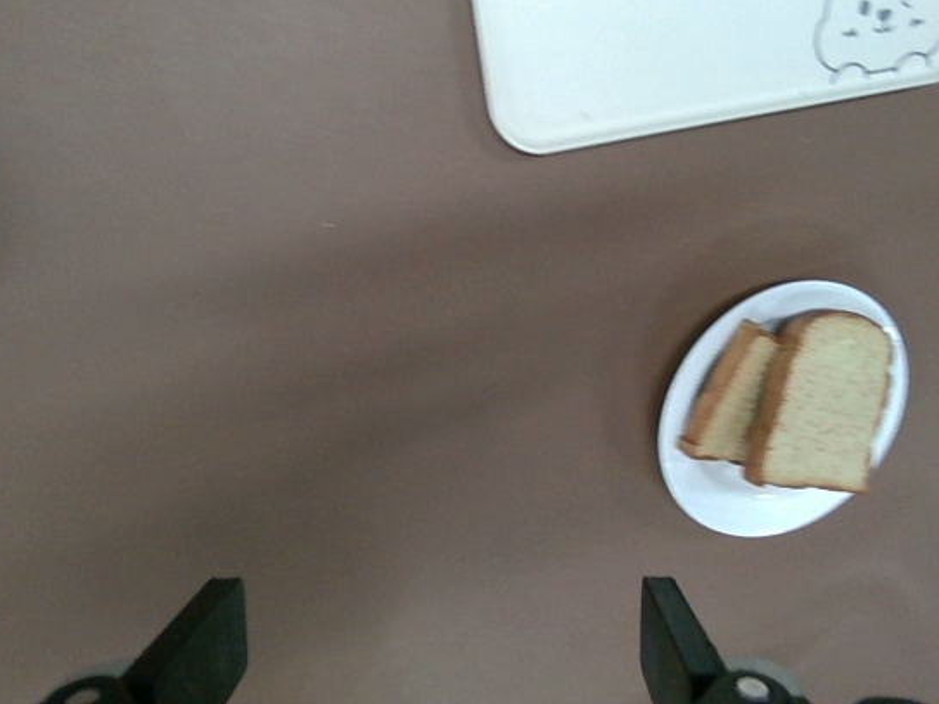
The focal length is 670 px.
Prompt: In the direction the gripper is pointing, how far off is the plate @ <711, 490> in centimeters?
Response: 38.6

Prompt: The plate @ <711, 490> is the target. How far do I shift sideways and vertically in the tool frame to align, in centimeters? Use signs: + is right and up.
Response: +19.6, -9.9

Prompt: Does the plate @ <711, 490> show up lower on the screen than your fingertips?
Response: no

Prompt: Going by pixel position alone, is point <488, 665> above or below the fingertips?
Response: below

